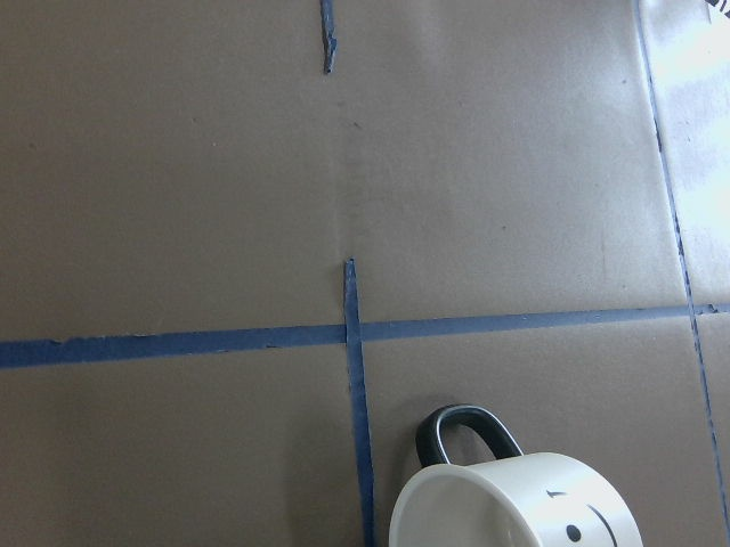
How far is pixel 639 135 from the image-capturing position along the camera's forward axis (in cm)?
51.0

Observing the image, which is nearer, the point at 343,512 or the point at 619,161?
the point at 343,512

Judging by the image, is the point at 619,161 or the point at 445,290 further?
the point at 619,161

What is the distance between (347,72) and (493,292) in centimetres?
16.5

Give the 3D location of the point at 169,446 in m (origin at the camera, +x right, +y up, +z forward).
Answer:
(-0.080, -0.070, 0.216)

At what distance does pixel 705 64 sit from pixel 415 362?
1.989 feet

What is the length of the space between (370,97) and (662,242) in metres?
0.342

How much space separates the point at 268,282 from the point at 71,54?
12.7 cm

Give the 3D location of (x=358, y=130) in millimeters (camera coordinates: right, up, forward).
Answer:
(-4, 84, 305)

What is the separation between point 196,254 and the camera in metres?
0.237

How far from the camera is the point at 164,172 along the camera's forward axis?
0.234 m

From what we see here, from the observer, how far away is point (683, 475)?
17.82 inches

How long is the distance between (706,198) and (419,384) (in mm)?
467

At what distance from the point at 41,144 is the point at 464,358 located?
24.3 cm

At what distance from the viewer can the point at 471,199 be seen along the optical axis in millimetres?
351

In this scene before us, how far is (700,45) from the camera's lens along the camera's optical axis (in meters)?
0.647

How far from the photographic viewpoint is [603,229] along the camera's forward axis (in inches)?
17.40

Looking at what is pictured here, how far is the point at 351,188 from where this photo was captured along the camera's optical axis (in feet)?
0.965

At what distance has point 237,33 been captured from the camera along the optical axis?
269mm

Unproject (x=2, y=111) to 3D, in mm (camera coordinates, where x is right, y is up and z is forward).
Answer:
(-139, 63, 201)

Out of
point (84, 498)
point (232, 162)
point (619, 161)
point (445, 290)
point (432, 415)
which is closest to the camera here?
point (84, 498)

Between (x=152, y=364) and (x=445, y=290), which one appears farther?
(x=445, y=290)

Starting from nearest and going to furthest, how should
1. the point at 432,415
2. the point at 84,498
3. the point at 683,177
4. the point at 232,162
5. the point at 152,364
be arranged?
1. the point at 84,498
2. the point at 152,364
3. the point at 232,162
4. the point at 432,415
5. the point at 683,177
